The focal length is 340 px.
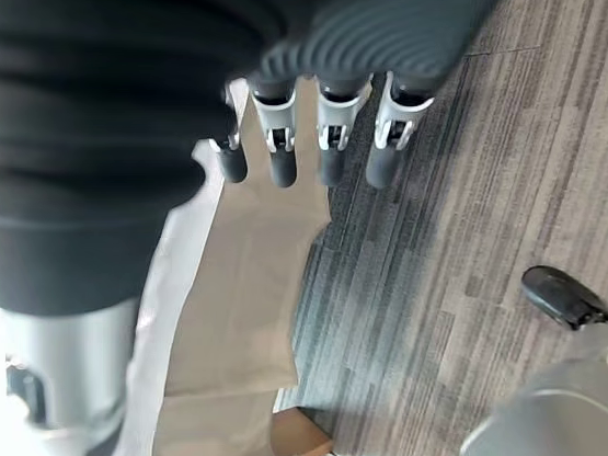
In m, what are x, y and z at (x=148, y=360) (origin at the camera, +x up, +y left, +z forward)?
(-0.168, 0.198, 0.422)

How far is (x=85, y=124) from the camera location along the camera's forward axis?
0.06 metres

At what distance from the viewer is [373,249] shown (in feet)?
2.57

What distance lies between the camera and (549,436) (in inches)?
6.42

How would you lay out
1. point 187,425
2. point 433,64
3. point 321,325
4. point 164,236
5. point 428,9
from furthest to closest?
point 321,325
point 187,425
point 164,236
point 433,64
point 428,9

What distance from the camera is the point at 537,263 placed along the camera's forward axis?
596mm

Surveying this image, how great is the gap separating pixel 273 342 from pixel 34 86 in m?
0.56

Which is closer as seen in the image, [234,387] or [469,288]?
[234,387]

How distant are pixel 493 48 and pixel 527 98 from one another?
0.392 feet

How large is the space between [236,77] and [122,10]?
0.03 metres

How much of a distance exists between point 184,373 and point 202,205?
0.24 m

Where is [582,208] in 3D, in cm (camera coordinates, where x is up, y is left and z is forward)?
(2.9, -42.8, 56.8)

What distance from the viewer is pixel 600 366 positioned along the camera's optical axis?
253mm

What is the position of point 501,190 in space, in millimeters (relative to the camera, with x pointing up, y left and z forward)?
(66, -345, 640)

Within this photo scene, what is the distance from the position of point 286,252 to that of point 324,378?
443 millimetres

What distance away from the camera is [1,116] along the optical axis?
61mm

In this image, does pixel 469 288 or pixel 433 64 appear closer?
pixel 433 64

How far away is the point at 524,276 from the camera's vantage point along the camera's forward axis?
0.60 meters

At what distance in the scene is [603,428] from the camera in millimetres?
170

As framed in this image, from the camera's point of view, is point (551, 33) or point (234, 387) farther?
point (551, 33)

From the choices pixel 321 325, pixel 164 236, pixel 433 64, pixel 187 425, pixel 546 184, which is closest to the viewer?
pixel 433 64

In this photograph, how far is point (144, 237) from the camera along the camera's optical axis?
0.09 m
